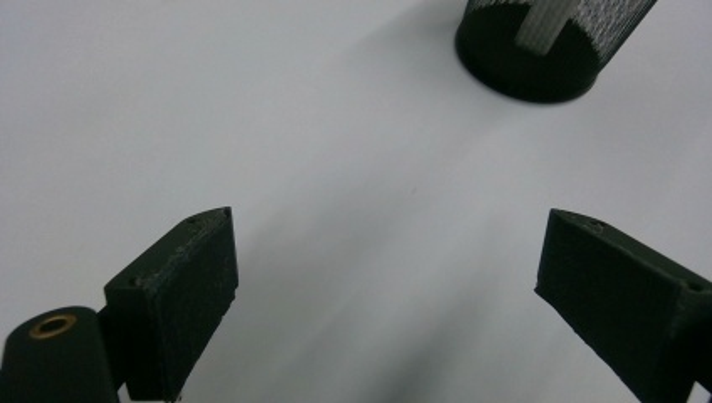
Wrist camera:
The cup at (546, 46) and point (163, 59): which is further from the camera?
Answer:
Point (163, 59)
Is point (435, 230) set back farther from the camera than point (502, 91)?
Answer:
No
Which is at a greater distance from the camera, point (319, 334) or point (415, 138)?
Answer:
Point (415, 138)
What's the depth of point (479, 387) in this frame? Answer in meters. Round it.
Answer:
Around 0.13 m
